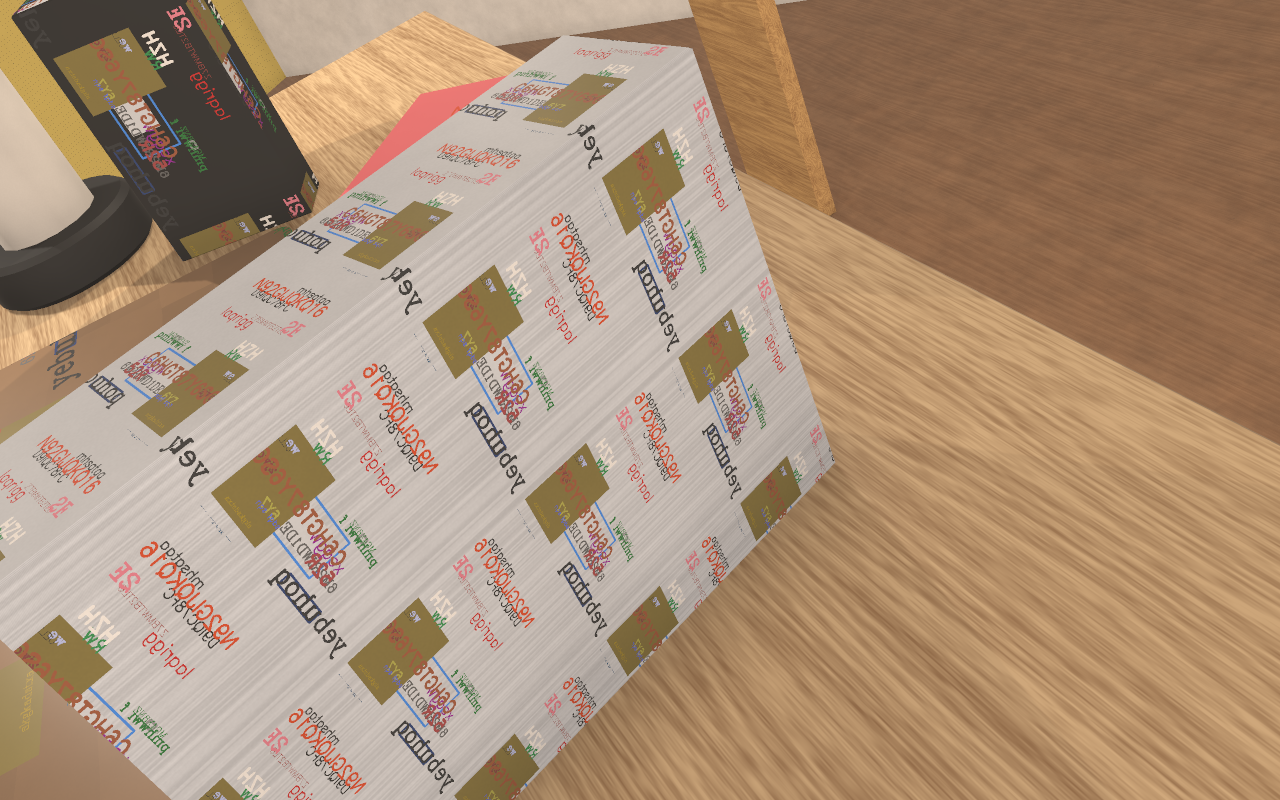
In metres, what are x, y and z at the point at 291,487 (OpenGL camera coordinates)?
(-0.083, -0.021, -0.289)

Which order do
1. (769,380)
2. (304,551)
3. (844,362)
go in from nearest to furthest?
(304,551)
(769,380)
(844,362)

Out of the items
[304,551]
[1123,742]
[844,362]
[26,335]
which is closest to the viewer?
[304,551]

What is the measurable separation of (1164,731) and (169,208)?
646 mm

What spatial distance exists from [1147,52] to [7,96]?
2023mm

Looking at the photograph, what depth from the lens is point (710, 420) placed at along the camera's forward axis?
14.98 inches

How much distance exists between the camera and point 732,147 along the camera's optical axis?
8.181ft

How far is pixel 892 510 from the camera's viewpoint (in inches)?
15.95

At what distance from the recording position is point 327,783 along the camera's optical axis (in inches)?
12.61

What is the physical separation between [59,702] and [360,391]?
0.913ft

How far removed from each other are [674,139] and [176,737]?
0.661 feet

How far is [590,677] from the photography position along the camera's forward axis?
0.377m

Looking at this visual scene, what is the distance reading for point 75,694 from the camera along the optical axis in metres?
0.267

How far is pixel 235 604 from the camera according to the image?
287 millimetres

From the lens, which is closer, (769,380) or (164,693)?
(164,693)

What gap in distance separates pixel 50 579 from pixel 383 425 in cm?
8.2

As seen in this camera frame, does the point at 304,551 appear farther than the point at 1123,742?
No

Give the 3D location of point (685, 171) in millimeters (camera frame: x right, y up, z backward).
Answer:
(13, 65, -344)

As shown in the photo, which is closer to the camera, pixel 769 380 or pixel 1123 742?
pixel 1123 742

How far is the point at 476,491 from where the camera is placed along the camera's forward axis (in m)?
0.326

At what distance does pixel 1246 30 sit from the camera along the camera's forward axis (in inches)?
84.89

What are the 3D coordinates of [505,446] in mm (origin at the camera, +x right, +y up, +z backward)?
(-37, -13, -329)

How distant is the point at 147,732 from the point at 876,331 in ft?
1.005
